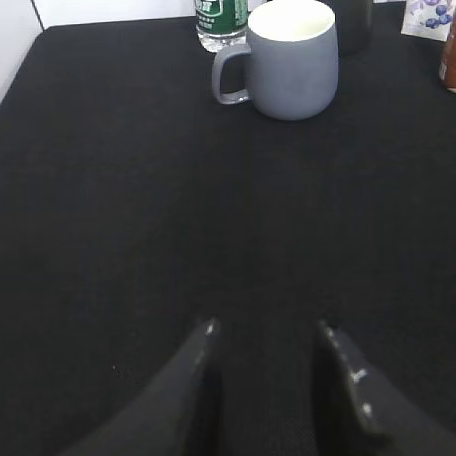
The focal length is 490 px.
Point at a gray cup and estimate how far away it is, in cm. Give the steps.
Location: (290, 49)
Edges: (215, 59), (337, 59)
Span in pixels = 337 - 215 = 122 px
Real span ≈ 11.0 cm
Depth = focal length * real span / span in pixels = 490 * 11.0 / 122 = 44.2 cm
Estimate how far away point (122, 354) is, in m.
0.31
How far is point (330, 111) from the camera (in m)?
0.48
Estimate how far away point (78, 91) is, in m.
0.53
